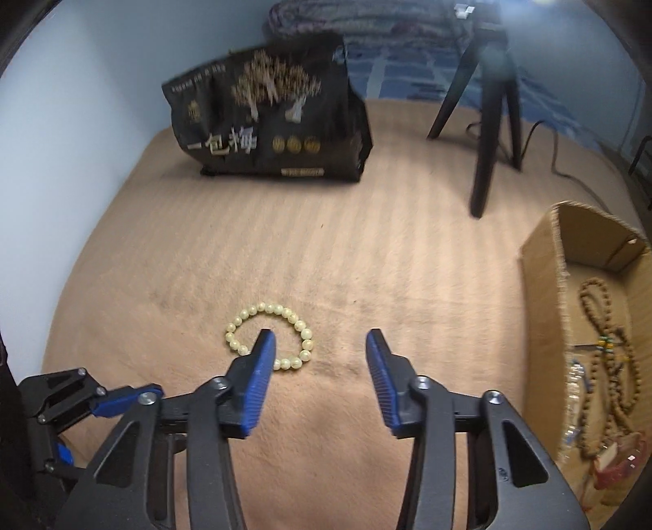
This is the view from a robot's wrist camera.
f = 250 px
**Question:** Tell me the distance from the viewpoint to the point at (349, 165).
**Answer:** 21.6cm

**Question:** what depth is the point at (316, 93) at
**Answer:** 17.0cm

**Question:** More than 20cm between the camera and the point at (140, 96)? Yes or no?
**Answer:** Yes

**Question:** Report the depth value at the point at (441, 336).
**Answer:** 15.0cm

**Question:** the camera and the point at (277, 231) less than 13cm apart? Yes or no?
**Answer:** No

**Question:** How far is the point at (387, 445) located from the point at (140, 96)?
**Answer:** 69.3cm

